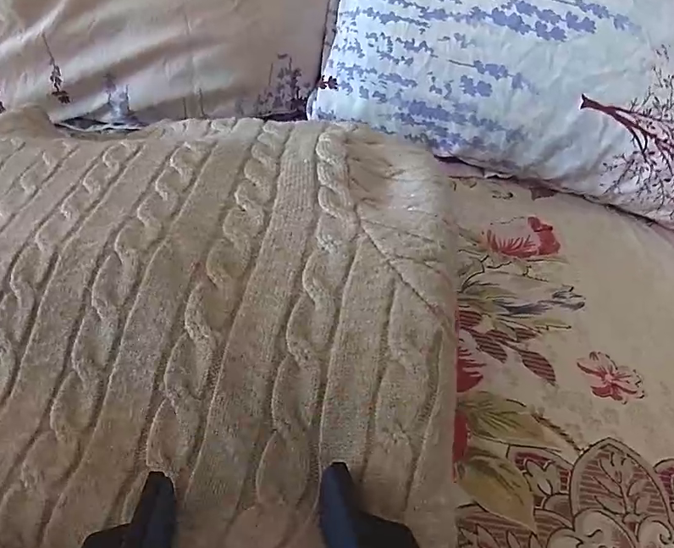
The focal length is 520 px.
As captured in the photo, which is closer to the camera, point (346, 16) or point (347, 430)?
point (347, 430)

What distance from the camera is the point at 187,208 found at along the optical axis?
163 mm

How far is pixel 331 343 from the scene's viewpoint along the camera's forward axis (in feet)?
0.42

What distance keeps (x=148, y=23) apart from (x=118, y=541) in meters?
0.29

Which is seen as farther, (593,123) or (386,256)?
(593,123)

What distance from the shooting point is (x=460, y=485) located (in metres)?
0.15

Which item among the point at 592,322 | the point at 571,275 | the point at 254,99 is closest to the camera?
the point at 592,322

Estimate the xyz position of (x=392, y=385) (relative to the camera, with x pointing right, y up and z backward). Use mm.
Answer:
(14, -26, -123)

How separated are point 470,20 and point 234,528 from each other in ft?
0.87

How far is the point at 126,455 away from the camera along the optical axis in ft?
0.36

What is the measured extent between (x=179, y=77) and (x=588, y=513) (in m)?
0.31

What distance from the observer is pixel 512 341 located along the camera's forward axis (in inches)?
7.87

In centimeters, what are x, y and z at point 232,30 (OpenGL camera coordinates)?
(-5.7, 15.0, -28.9)

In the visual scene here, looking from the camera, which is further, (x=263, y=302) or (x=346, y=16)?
(x=346, y=16)

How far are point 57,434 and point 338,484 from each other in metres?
0.07

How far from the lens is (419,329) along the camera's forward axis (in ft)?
0.43

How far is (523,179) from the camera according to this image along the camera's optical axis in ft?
0.98

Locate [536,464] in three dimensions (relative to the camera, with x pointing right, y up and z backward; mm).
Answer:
(67, -59, -153)

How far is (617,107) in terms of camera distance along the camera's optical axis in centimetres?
24.5

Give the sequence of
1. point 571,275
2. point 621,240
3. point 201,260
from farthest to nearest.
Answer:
point 621,240 → point 571,275 → point 201,260

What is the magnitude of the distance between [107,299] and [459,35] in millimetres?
228

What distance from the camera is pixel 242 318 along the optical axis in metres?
0.13

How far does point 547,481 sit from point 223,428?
0.10 meters
